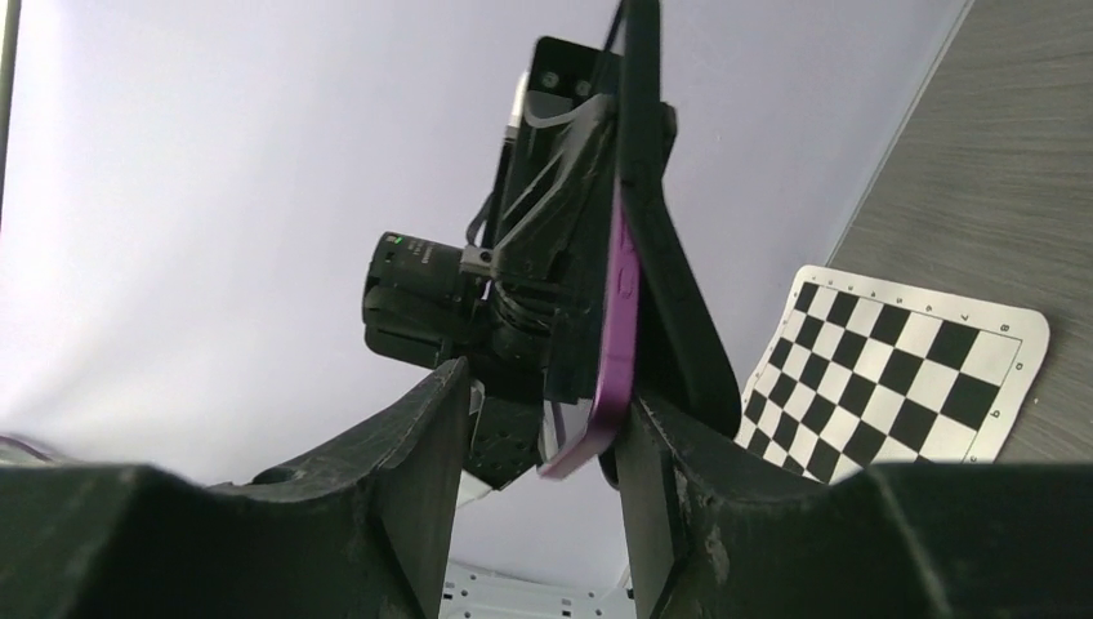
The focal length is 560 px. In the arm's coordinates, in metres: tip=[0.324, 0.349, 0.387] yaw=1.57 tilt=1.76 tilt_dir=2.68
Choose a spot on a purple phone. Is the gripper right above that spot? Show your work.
Purple phone: pixel (619, 323)
Going straight down, the gripper lands: right of the image
Offset right in the image ≈ 0.029 m, after correcting for the viewing angle (in raw pixels, the point is left of the landing spot)
Offset up in the image ≈ -0.020 m
Image right, in the arm's axes = (cos(yaw), sin(yaw)) = (cos(1.57), sin(1.57)) = (0.001, 1.000)
Image up, in the arm's axes = (-sin(yaw), cos(yaw)) = (-1.000, 0.001)
Move = offset right × image right + offset up × image up = 0.029 × (0.001, 1.000) + (-0.020) × (-1.000, 0.001) = (0.020, 0.029) m
Target = tip + move = (0.324, 0.349) + (0.020, 0.029) = (0.344, 0.378) m
Distance to move = √(0.020² + 0.029²) = 0.035 m
Lined up (within 0.02 m)? 0.035 ≥ 0.02, so no
